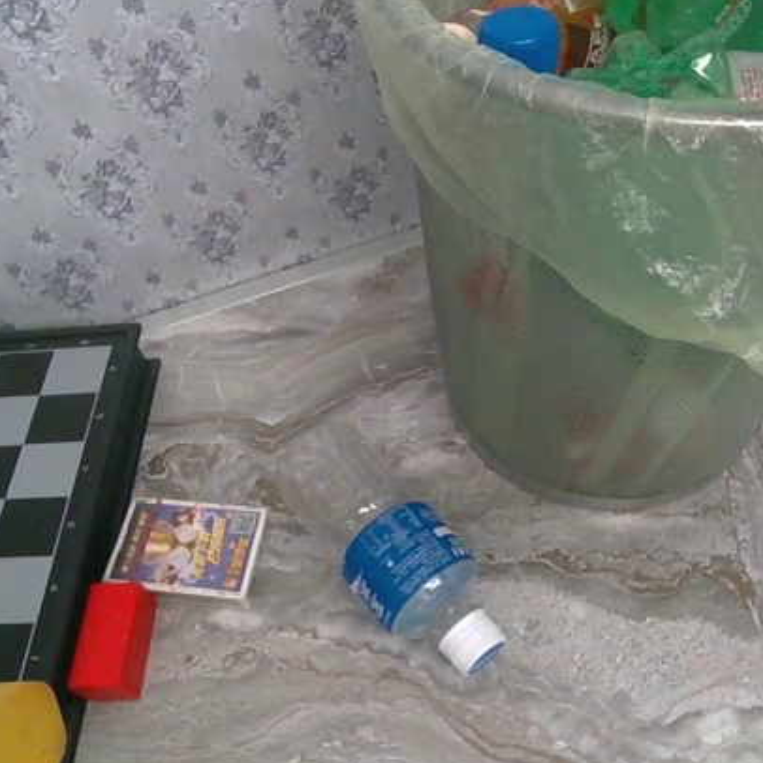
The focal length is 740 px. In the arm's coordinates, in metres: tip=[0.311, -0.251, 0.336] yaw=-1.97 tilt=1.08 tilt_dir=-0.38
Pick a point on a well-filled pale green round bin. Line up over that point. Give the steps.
Well-filled pale green round bin: at (592, 367)
Spot straight below the gripper: below the picture
Error right in the picture ≈ 0.071 m
Error up in the picture ≈ 0.205 m
Picture right, in the arm's axes = (cos(yaw), sin(yaw)) = (cos(-1.97), sin(-1.97)) = (-0.389, -0.921)
Picture up, in the arm's axes = (-sin(yaw), cos(yaw)) = (0.921, -0.389)
Move = error right × picture right + error up × picture up = 0.071 × (-0.389, -0.921) + 0.205 × (0.921, -0.389) = (0.161, -0.145) m
Target = tip + move = (0.311, -0.251) + (0.161, -0.145) = (0.472, -0.396) m
Length of the move = √(0.161² + (-0.145)²) = 0.217 m
Already lined up (within 0.02 m)? 0.217 ≥ 0.02, so no
